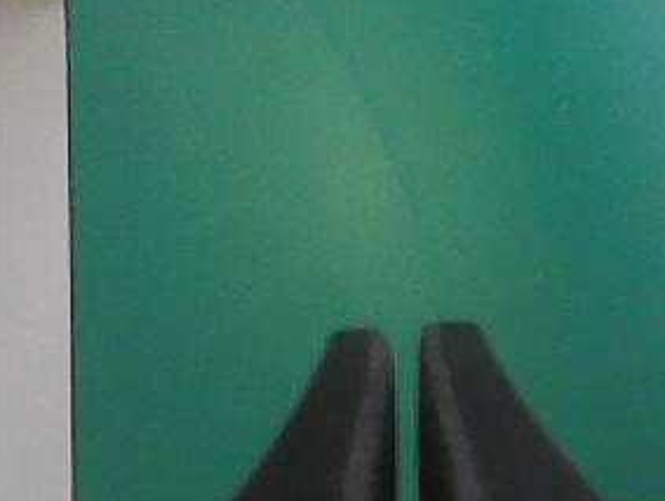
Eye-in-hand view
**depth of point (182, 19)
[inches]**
24.1

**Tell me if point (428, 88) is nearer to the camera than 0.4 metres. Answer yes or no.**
no

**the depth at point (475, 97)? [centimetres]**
51.5

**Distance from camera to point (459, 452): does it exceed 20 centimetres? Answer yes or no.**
no

